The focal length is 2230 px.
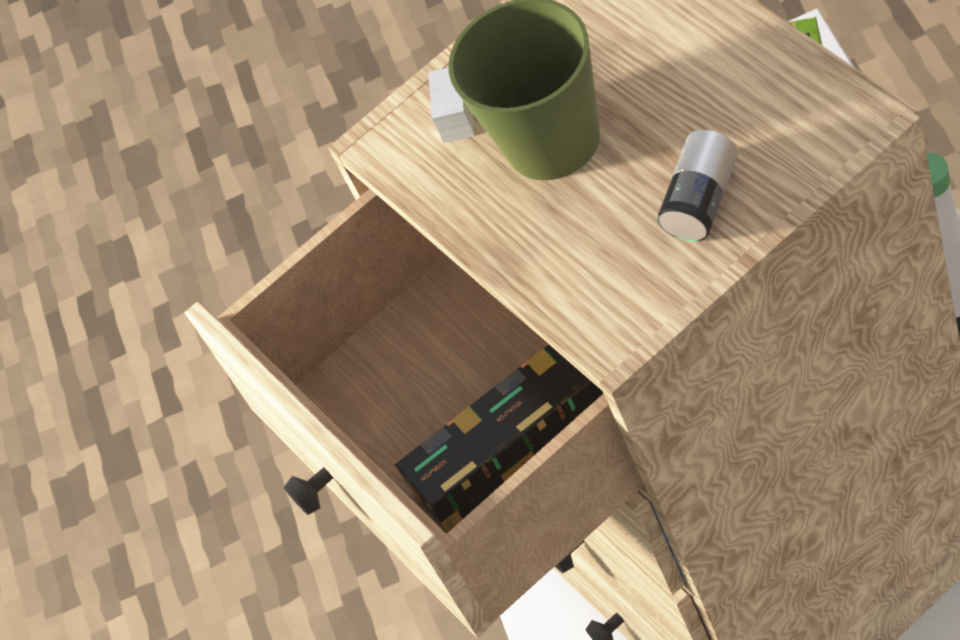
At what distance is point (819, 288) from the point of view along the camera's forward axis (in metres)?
1.406

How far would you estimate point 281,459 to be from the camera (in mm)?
3165

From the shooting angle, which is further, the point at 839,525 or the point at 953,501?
the point at 953,501

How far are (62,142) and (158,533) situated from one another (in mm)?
782

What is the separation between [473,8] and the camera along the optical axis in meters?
3.534

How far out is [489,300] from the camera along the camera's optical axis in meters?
1.554

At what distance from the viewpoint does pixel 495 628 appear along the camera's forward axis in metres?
2.928

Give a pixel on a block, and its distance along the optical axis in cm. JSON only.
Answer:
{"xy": [449, 108], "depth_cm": 143.8}

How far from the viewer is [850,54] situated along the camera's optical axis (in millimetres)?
3282

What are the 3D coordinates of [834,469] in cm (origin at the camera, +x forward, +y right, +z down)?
(156.4, 24.8, 10.5)

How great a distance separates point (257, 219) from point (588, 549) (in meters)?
1.802

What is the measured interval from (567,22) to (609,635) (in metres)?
0.598

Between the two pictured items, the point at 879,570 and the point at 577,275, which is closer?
the point at 577,275

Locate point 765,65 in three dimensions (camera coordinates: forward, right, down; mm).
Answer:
(1422, 182, -162)

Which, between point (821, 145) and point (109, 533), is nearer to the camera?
point (821, 145)

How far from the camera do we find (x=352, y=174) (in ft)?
4.911

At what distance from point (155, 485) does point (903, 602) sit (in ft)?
5.362

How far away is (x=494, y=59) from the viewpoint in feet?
4.626
